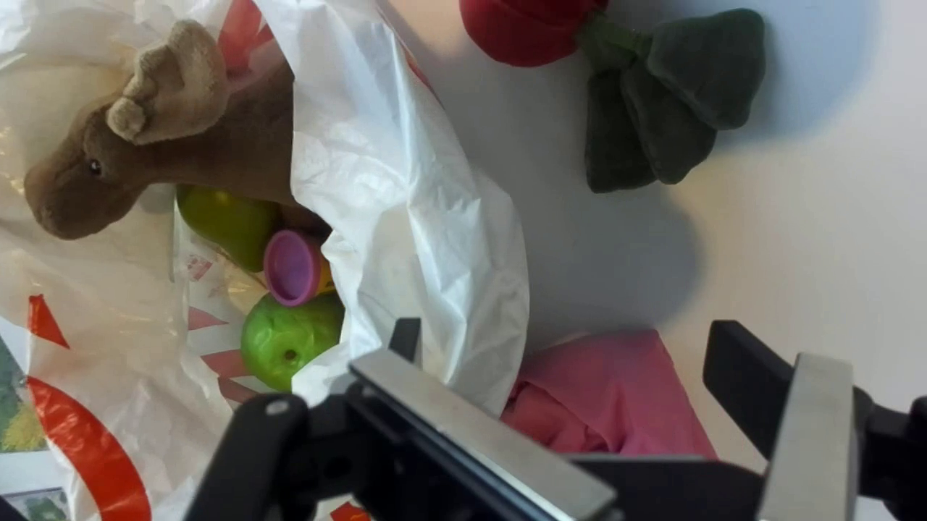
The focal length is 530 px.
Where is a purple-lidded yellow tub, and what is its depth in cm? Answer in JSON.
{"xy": [291, 268], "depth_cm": 35.4}
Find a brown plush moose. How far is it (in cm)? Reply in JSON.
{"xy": [203, 163], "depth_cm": 26.9}
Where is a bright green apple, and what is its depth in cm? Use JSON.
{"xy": [290, 340], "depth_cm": 36.0}
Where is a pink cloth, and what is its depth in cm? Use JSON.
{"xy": [615, 391], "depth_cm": 35.8}
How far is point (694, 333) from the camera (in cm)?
39.4
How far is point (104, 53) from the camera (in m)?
0.265
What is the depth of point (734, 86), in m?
0.301
